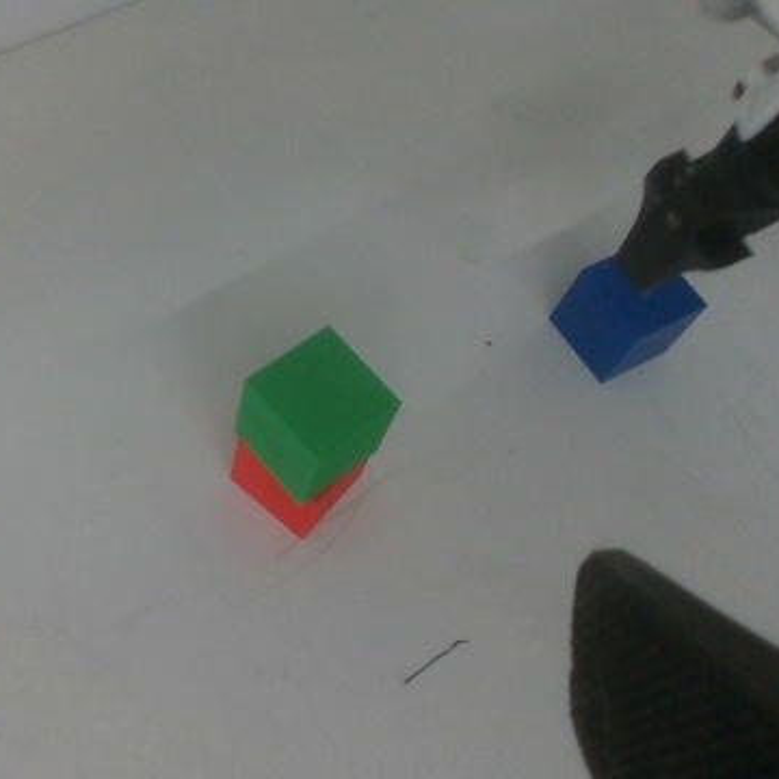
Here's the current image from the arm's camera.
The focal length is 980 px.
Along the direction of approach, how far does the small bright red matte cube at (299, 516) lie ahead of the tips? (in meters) 0.318 m forward.
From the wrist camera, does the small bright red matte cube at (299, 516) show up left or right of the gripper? Right, that's it.
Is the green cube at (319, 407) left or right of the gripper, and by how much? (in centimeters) Estimate: 2.6 cm right.
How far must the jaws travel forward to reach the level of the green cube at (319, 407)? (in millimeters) 277 mm ahead.
